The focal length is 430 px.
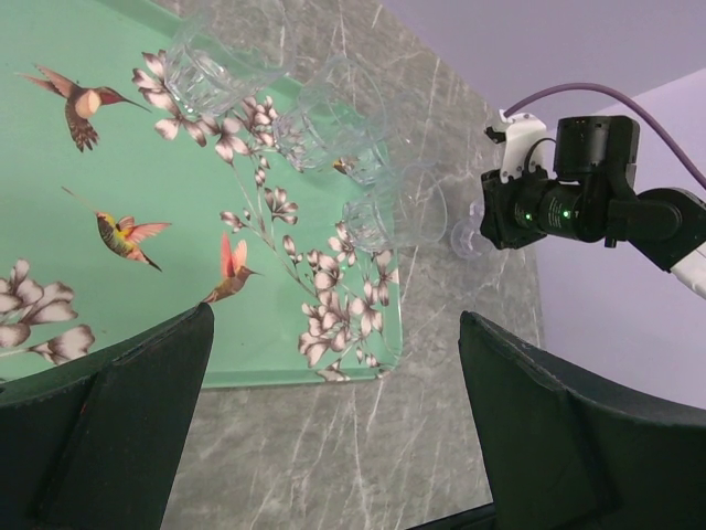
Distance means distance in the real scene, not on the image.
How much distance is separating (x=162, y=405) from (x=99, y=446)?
0.088 ft

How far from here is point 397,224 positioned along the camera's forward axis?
564 millimetres

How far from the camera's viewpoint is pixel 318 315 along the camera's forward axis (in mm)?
432

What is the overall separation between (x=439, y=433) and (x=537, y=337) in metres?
0.370

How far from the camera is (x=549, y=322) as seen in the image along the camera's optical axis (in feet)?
2.819

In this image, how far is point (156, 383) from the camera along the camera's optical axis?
0.355ft

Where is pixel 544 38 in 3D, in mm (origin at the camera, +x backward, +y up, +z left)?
(-715, 384, -323)

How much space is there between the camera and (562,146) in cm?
42.6

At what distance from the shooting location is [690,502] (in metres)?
0.051

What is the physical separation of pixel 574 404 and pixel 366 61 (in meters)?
0.599

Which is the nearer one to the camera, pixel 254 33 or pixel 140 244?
pixel 140 244

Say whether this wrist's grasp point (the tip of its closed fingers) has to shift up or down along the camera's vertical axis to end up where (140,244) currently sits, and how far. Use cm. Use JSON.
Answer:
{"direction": "up", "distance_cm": 3.5}

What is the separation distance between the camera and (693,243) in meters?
0.363

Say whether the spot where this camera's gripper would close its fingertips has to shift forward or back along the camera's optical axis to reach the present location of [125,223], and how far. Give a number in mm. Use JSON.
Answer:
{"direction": "forward", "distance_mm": 167}

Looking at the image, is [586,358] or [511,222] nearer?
[511,222]

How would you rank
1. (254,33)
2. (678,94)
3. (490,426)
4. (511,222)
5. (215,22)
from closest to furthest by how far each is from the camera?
(490,426) → (215,22) → (254,33) → (511,222) → (678,94)

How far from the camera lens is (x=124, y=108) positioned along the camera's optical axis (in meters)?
0.332

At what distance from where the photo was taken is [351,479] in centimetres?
42.6

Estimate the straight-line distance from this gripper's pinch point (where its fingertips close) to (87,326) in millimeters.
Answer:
221

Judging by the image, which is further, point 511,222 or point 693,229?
point 511,222

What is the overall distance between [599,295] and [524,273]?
143 millimetres

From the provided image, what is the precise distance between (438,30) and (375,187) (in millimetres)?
363

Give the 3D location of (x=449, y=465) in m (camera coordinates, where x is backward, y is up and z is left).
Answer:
(-0.543, -0.250, -0.124)

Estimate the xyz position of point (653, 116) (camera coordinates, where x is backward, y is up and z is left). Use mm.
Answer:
(-806, 286, -571)

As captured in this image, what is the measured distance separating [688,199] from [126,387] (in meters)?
0.440

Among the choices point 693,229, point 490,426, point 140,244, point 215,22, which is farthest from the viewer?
point 215,22

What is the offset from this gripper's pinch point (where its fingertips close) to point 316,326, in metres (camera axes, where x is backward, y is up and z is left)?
(-0.277, -0.040, 0.029)
